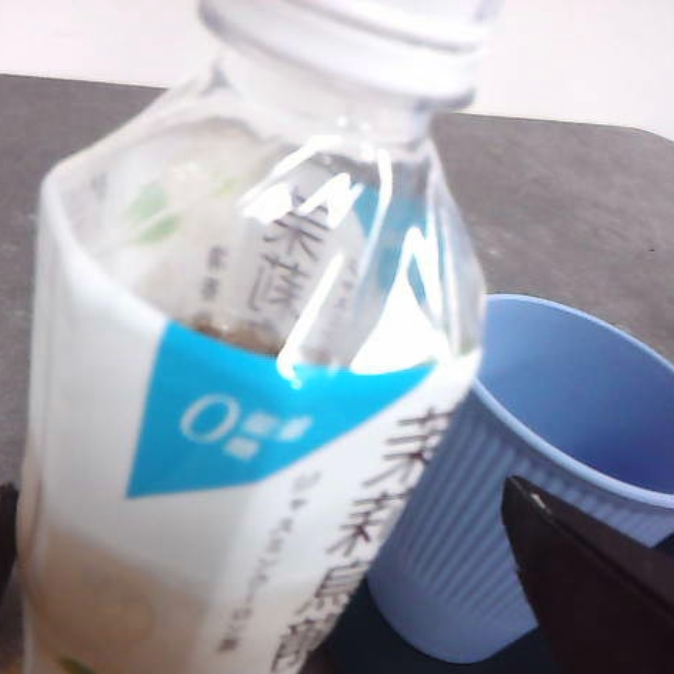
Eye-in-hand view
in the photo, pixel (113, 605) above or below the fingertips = below
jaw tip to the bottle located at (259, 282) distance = 53 mm
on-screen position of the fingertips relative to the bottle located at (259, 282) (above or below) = below
